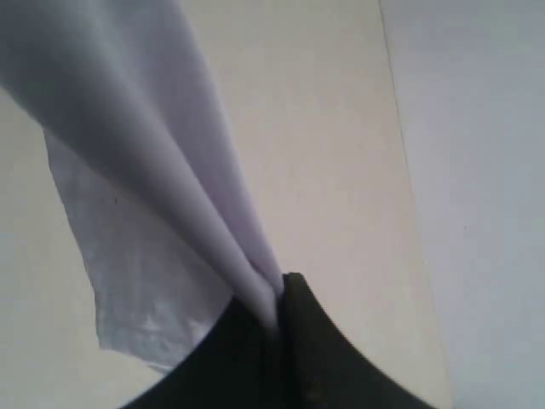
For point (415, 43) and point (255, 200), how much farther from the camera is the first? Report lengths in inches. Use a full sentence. Compared with point (255, 200), point (415, 43) is farther from the lens by 3.5 inches.
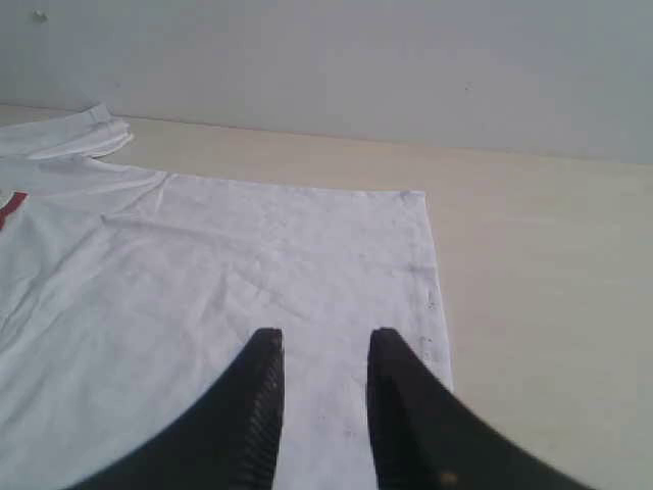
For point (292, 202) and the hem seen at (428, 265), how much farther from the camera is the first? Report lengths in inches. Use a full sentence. Compared with the hem seen at (428, 265), point (292, 202) is farther from the lens by 3.1 inches.
